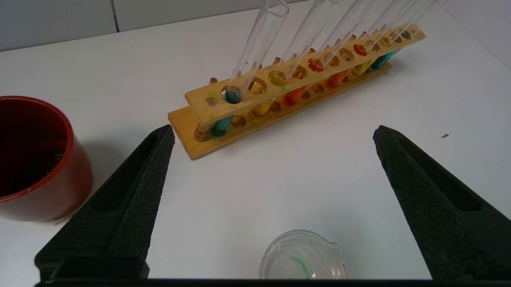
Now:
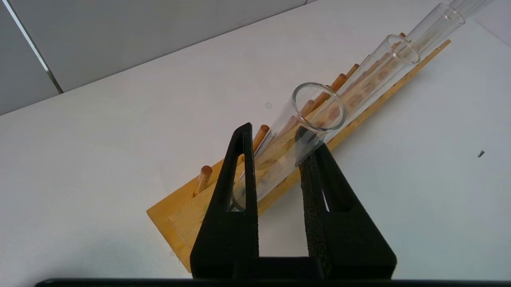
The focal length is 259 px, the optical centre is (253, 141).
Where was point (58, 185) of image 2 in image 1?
[110, 88]
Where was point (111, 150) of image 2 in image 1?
[149, 74]
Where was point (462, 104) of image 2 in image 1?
[438, 96]
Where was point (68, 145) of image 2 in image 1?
[119, 65]
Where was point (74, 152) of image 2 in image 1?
[123, 71]
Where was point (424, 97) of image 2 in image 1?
[405, 85]
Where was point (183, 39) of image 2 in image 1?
[211, 9]
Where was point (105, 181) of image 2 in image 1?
[141, 92]
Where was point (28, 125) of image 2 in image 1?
[95, 48]
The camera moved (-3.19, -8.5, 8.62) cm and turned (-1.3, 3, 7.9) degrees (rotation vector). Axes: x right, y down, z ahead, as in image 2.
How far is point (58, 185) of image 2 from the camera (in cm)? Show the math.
In image 1: (110, 88)
Lens distortion: small
Corrected for the turn = (110, 88) rotated by (1.3, -3, -7.9) degrees = (85, 102)
Disparity in y = 102 − 185 = -83 px
Pixels from centre = 102 − 141 = -39 px
Depth = (focal length × move down − pixels from centre × move ahead) ÷ disparity = (259 × (-8.5) − (-39) × 8.62) ÷ (-83) = (-2201.5 − (-336.18)) ÷ (-83) = -1865.32 ÷ (-83) = 22.5 cm
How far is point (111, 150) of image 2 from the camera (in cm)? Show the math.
In image 1: (149, 74)
Lens distortion: small
Corrected for the turn = (149, 74) rotated by (1.3, -3, -7.9) degrees = (123, 82)
Disparity in y = 82 − 150 = -68 px
Pixels from centre = 82 − 141 = -59 px
Depth = (focal length × move down − pixels from centre × move ahead) ÷ disparity = (259 × (-8.5) − (-59) × 8.62) ÷ (-68) = (-2201.5 − (-508.58)) ÷ (-68) = -1692.92 ÷ (-68) = 24.9 cm
